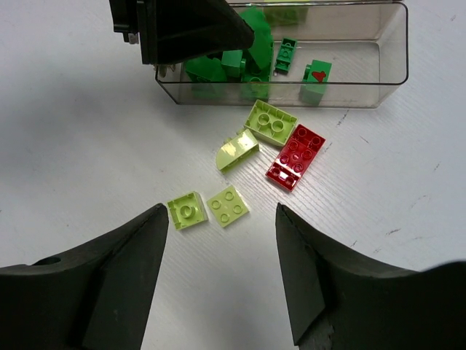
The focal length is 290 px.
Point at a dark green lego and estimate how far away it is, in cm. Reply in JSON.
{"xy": [288, 45], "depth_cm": 30.5}
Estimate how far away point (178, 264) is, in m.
0.305
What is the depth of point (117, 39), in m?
0.349
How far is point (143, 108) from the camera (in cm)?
33.3
